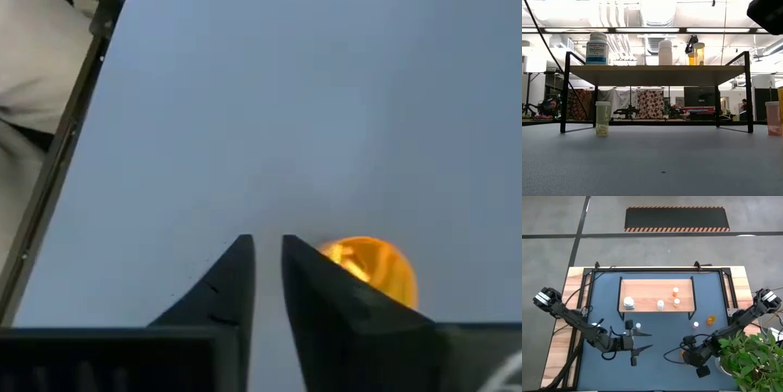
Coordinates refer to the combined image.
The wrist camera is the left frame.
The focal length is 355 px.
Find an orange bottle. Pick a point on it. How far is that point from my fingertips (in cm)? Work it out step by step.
Where the fingertips would meet: pixel (275, 252), depth ≈ 10.9 cm
Orange bottle: pixel (372, 268), depth ≈ 19.8 cm
Forward = object depth - fingertip depth = 19.8 - 10.9 = 8.9 cm
Right of the fingertips ≈ 6.3 cm
Down from the fingertips ≈ 2.4 cm
Distance = √(forward² + right² + down²) = √(8.9² + 6.3² + 2.4²) = 11.2 cm
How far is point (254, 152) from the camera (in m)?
0.217
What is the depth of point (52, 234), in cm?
22.0
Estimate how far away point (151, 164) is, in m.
0.221
